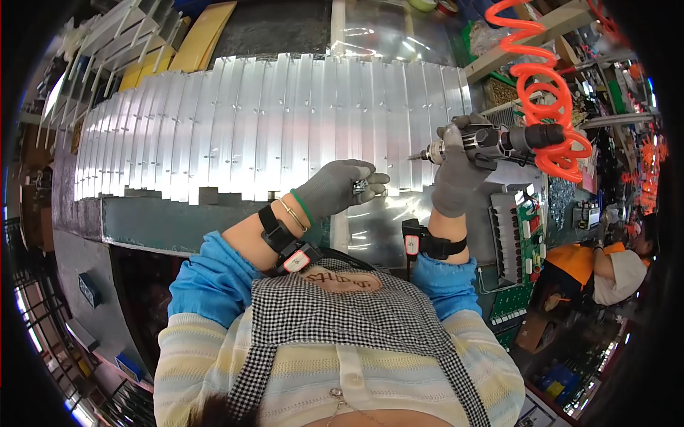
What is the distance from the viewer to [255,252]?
279 millimetres

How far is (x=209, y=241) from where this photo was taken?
0.259 meters

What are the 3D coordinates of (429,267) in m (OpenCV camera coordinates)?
(0.143, 0.090, 0.320)

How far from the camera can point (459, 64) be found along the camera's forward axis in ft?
1.694

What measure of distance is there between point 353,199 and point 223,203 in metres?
0.314

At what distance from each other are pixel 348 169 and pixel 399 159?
0.135 meters

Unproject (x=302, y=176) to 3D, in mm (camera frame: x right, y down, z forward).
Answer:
(-68, -62, 388)

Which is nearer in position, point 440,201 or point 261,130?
point 440,201

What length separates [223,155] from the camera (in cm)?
36.7

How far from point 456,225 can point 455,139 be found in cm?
12.8

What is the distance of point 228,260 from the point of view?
252 mm

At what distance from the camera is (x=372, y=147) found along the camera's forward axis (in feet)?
1.307

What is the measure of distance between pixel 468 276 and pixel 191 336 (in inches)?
15.19

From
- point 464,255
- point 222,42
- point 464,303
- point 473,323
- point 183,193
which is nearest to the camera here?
point 473,323

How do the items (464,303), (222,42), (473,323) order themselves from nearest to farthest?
(473,323) < (464,303) < (222,42)

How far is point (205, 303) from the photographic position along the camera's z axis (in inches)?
7.96

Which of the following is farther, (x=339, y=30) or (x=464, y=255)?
(x=339, y=30)

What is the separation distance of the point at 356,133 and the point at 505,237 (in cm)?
52.6

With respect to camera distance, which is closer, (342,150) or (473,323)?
(473,323)

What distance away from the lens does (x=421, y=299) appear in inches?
10.11

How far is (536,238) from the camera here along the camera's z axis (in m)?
0.447

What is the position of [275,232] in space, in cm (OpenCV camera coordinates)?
(-8.7, 3.0, 28.8)

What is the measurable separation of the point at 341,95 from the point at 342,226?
0.931 feet
